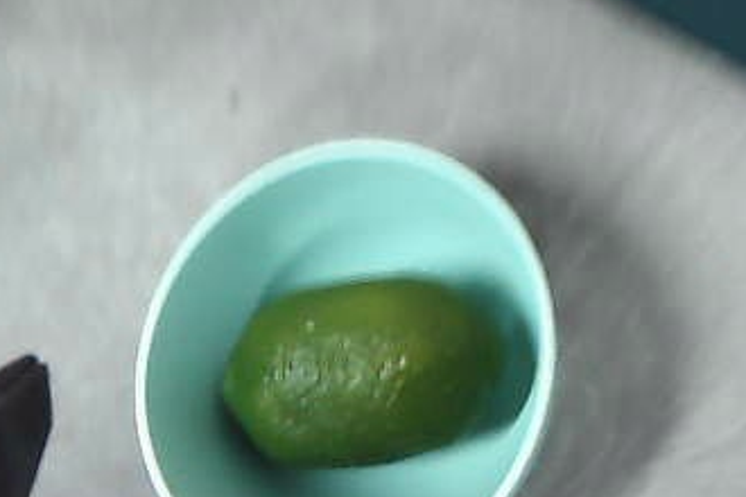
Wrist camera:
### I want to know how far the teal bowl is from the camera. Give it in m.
0.294

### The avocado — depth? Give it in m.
0.268

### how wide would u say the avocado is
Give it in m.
0.050

